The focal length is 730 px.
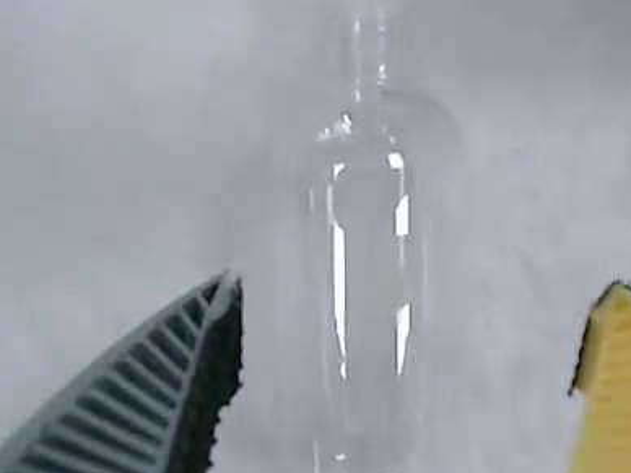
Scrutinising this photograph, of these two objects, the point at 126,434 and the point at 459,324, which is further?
the point at 459,324

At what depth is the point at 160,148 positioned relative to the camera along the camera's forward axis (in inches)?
6.99

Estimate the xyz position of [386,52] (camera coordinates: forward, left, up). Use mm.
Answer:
(169, -17, 43)

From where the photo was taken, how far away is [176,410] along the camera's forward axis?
0.10 m

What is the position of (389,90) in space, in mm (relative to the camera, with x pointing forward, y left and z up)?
(170, -17, 34)

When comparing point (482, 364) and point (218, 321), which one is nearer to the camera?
point (218, 321)

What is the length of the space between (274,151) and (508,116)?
0.181 ft

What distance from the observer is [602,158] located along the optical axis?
0.17m

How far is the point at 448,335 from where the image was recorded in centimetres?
17.9

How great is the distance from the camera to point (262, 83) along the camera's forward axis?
6.80 inches

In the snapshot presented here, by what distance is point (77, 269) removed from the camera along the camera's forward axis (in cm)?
18.4

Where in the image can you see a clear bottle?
[365, 262]

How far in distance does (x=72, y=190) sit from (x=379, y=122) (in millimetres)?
78

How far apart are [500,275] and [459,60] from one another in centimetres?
5.1

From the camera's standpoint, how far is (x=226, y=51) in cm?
17.2

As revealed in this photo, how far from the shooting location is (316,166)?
0.573 feet

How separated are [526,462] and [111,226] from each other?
11.7 centimetres
